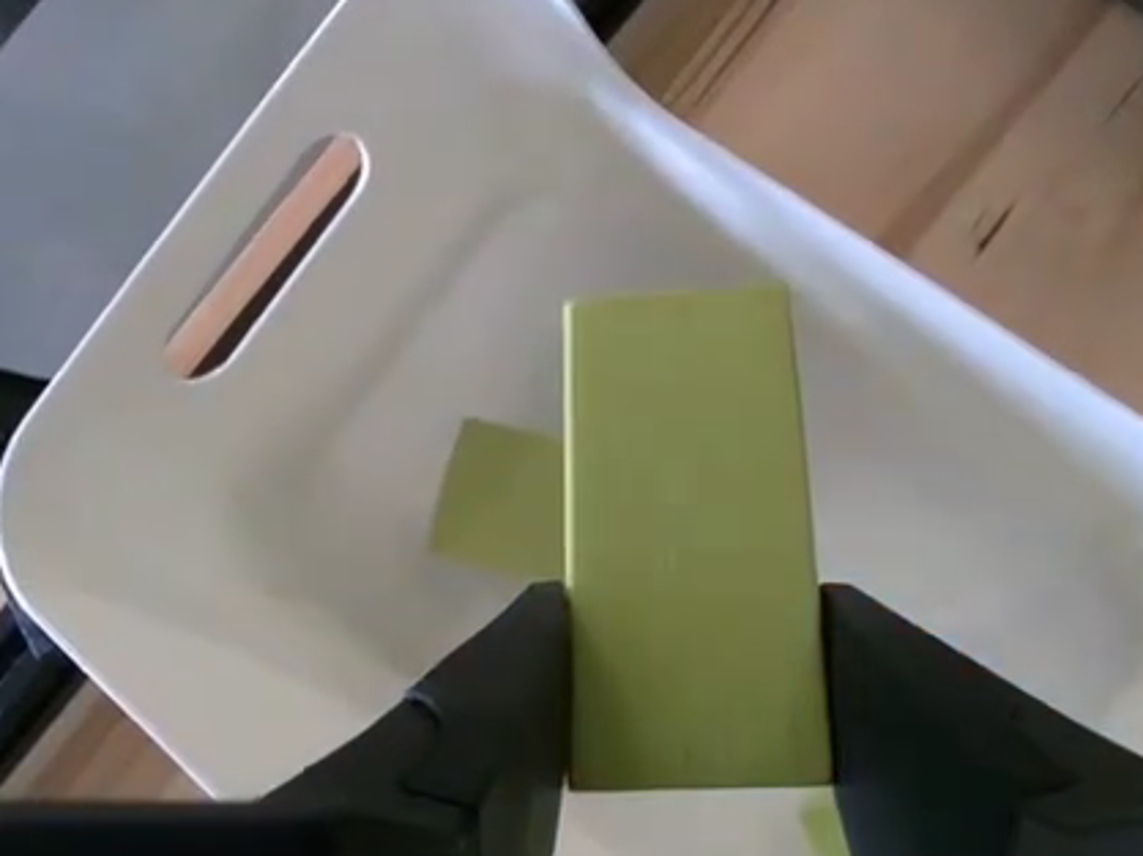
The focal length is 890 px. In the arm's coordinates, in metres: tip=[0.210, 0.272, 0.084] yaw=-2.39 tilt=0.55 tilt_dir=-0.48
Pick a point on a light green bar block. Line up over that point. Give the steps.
Light green bar block: at (693, 556)
Spot straight below the gripper: (697, 632)
Gap right in the picture ~ 0.001 m
Gap up in the picture ~ 0.009 m
Picture right, in the arm's axes = (cos(yaw), sin(yaw)) = (cos(-2.39), sin(-2.39)) = (-0.731, -0.683)
Picture up, in the arm's axes = (-sin(yaw), cos(yaw)) = (0.683, -0.731)
Move = gap right * picture right + gap up * picture up = 0.001 * (-0.731, -0.683) + 0.009 * (0.683, -0.731) = (0.005, -0.007) m
New position = tip + move = (0.210, 0.272) + (0.005, -0.007) = (0.215, 0.265) m
Distance to move = sqrt(0.005**2 + (-0.007)**2) = 0.009 m
Lined up to begin with (within 0.02 m)? 0.009 < 0.02, so yes
